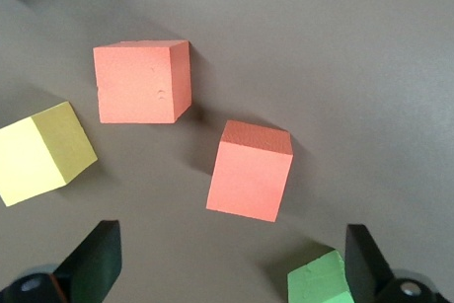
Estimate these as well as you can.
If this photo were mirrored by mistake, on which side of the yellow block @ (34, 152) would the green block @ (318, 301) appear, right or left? left
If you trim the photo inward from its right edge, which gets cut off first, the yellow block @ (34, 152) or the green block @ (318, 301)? the green block
